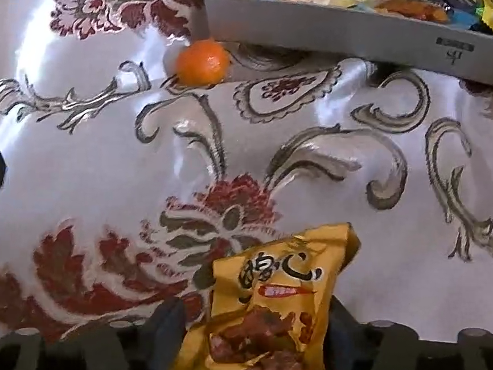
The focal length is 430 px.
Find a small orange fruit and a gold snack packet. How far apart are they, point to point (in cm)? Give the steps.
Small orange fruit: at (204, 62), depth: about 27.6 cm
Gold snack packet: at (251, 363), depth: about 11.7 cm
Difference across the image: about 14.6 cm
Depth difference = 27.6 - 11.7 = 15.9 cm
Straight-line distance = sqrt(difference across the image^2 + depth difference^2) = sqrt(14.6^2 + 15.9^2) = 21.6 cm
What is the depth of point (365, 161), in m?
0.206
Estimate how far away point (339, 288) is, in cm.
18.0
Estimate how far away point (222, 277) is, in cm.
13.6
